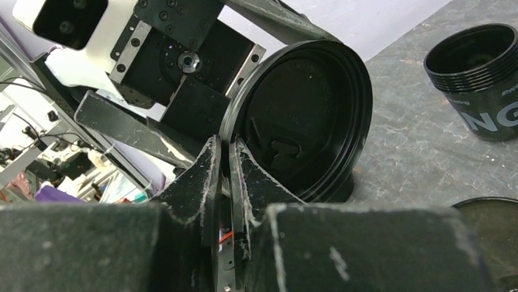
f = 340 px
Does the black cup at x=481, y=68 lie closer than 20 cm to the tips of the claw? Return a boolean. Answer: False
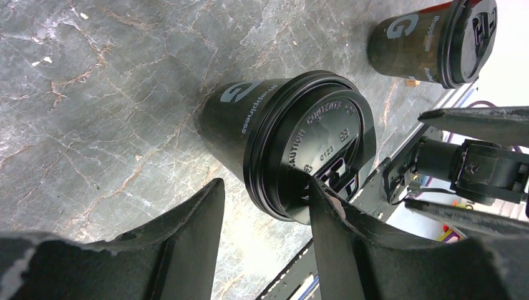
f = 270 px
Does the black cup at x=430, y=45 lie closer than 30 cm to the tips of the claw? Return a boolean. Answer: True
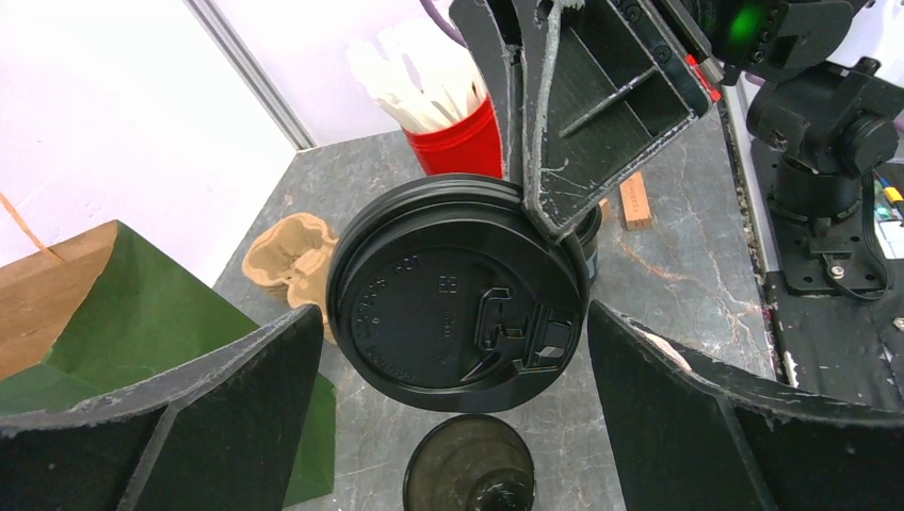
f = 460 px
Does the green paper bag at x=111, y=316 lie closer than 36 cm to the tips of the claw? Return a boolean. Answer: True
